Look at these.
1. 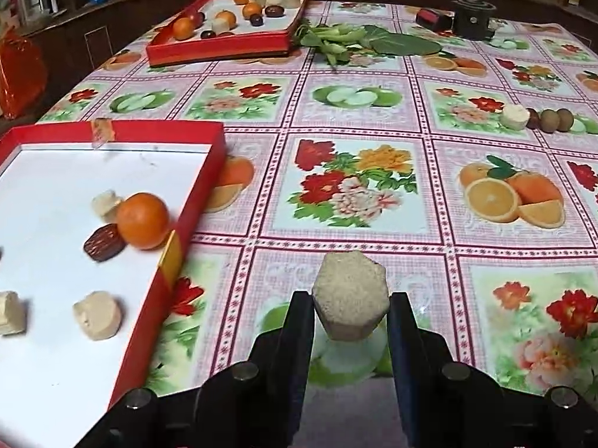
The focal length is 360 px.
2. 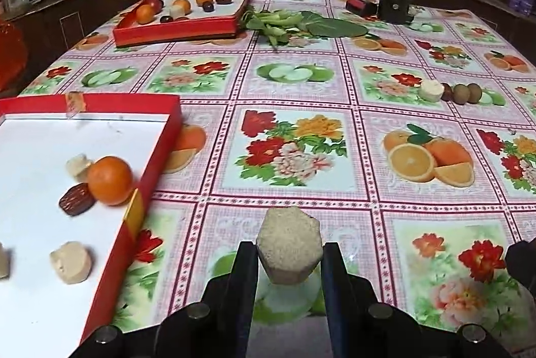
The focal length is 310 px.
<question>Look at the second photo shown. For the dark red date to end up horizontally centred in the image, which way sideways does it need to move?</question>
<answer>right</answer>
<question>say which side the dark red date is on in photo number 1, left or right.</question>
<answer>left</answer>
